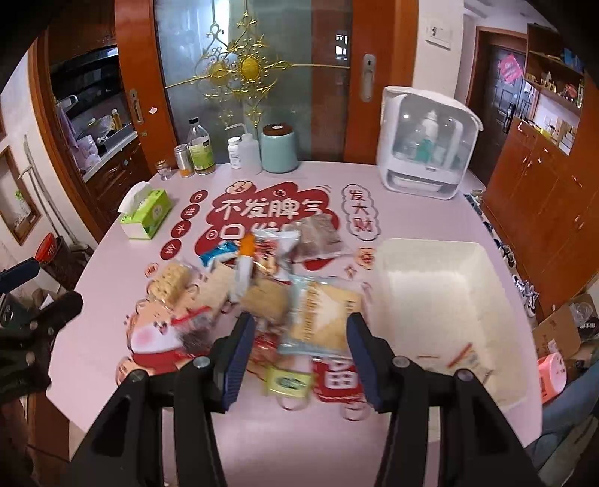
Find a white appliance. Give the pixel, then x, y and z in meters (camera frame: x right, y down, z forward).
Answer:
(427, 146), at (0.345, -0.301, 0.499)

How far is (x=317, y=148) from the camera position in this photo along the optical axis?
73.5cm

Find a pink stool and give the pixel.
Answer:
(552, 374)

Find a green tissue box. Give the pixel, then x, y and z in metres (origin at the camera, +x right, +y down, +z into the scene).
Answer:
(146,213), at (-0.379, -0.108, 0.467)

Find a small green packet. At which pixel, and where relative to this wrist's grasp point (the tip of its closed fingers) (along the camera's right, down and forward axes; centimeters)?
[288, 380], offset (-1.8, 13.7, 16.2)

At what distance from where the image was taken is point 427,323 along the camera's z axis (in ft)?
1.153

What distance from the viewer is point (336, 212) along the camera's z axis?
21.38 inches

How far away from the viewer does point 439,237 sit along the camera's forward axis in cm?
49.0

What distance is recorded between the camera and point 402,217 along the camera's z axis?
534 millimetres

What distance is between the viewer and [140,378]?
0.061 meters

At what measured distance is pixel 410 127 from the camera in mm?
468

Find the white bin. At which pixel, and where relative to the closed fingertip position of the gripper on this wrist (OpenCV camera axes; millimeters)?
(483, 262), offset (360, -27, 217)

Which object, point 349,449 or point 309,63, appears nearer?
point 349,449

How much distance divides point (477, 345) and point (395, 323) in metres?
0.182

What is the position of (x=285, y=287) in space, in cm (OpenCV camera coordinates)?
(-2.5, 5.1, 38.4)

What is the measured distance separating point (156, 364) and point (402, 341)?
419mm

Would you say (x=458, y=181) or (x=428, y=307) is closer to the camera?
(x=428, y=307)

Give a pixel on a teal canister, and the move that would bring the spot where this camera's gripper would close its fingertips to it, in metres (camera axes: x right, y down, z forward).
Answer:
(279,148), offset (-0.061, -0.347, 0.471)

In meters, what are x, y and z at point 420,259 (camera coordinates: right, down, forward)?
(0.230, 0.003, 0.394)

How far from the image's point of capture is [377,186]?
62.0cm

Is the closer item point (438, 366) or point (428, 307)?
point (438, 366)

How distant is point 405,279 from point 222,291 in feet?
1.128

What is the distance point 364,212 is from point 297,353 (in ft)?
1.212
